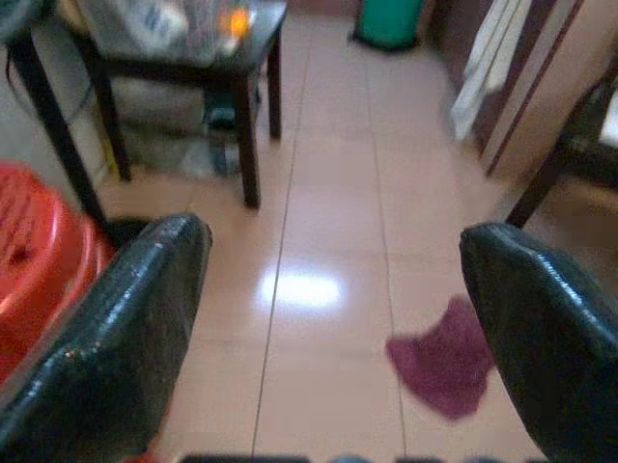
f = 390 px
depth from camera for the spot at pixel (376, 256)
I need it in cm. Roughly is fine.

104

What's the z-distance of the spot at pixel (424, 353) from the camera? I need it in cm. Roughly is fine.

87

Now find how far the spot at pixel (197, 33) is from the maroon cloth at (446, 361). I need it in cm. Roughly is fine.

85

